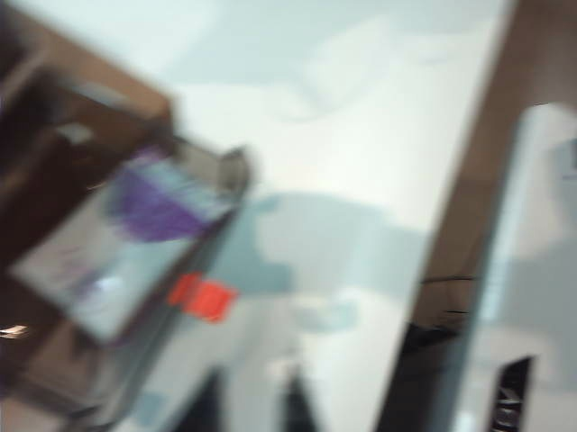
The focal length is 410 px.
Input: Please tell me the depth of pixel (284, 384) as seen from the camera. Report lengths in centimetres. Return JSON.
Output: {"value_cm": 28.3}
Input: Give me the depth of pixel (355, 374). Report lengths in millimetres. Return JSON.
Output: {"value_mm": 295}
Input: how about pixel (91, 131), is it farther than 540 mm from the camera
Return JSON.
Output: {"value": false}
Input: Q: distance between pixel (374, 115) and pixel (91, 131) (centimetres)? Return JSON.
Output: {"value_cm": 24.5}
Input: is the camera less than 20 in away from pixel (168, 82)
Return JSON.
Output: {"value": true}
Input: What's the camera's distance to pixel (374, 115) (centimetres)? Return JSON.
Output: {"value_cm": 38.1}
